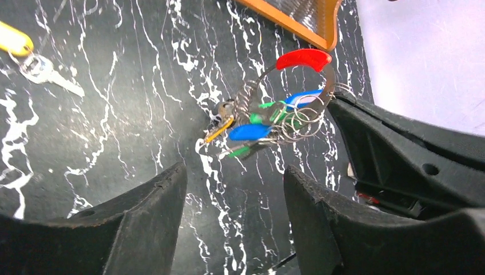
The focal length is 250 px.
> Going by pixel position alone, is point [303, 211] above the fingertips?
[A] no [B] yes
[A]
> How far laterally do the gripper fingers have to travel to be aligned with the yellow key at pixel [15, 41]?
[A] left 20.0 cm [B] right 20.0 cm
[A]
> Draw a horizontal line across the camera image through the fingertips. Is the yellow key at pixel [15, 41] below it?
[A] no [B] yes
[A]
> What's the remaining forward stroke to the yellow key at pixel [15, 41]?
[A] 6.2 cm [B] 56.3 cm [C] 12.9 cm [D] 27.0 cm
[C]
